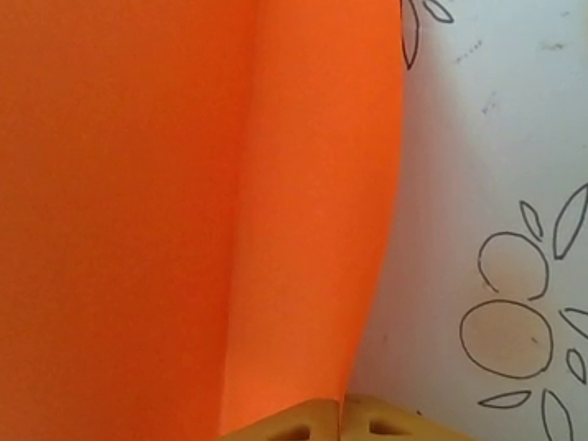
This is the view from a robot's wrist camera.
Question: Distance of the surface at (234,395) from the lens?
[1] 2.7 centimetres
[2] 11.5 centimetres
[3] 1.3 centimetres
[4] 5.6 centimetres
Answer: [2] 11.5 centimetres

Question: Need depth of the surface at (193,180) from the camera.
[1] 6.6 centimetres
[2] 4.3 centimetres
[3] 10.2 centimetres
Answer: [3] 10.2 centimetres

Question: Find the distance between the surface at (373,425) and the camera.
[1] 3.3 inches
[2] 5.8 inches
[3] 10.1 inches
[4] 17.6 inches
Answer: [1] 3.3 inches

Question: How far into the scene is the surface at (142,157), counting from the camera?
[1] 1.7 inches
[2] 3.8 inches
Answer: [2] 3.8 inches

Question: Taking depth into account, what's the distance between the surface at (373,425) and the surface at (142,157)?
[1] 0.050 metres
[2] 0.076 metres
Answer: [1] 0.050 metres

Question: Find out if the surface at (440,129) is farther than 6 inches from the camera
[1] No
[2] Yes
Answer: [1] No

